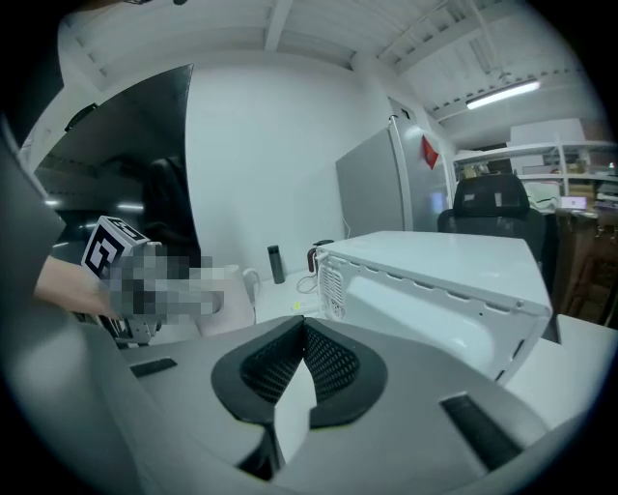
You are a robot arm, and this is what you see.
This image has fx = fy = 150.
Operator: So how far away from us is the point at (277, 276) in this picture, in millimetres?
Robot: The point at (277, 276) sits about 827mm away.
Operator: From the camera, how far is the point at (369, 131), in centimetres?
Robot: Approximately 104.6cm.
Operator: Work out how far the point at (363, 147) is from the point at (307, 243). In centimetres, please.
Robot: roughly 68.5cm
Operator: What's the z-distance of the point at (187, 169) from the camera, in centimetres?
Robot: It's roughly 66.9cm from the lens.
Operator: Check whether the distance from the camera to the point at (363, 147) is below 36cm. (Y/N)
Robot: N
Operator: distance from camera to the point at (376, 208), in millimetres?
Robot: 735mm from the camera.
